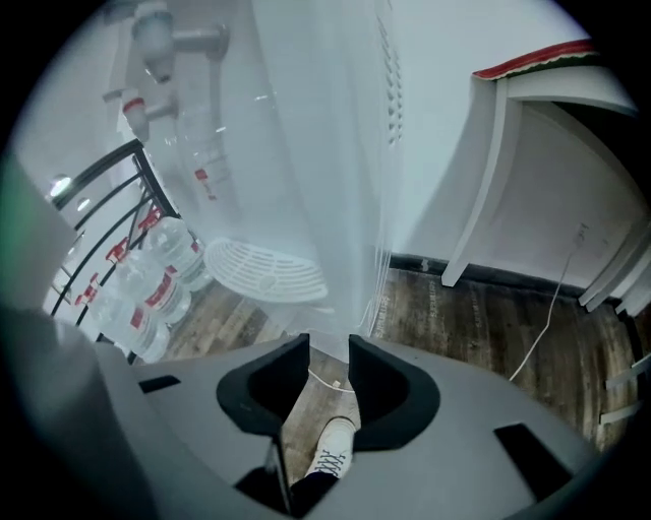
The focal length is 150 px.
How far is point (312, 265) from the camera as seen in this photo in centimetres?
15.7

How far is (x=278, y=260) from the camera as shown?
17.2cm

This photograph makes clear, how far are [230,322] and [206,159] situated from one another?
0.725 m

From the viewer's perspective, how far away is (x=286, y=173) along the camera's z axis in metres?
0.093

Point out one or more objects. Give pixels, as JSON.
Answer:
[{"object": "white shoe", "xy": [332, 456]}]

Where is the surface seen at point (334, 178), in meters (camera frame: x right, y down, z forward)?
(0.003, -0.040, 0.068)

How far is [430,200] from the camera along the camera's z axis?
42.5cm

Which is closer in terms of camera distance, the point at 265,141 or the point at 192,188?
the point at 265,141

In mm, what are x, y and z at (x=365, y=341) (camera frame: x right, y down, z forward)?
(26, 54, 94)

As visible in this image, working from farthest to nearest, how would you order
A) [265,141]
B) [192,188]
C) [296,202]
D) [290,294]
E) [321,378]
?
[321,378] > [192,188] > [290,294] > [296,202] > [265,141]

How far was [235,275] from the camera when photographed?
17.0 cm

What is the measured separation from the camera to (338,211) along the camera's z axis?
0.262 feet

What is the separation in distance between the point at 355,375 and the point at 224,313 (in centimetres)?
80.5

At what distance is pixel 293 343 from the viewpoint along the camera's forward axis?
0.086 meters

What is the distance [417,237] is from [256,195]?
579 mm

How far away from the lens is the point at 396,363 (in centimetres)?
6.6

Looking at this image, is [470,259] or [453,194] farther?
[470,259]

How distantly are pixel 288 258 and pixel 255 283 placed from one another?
0.045m
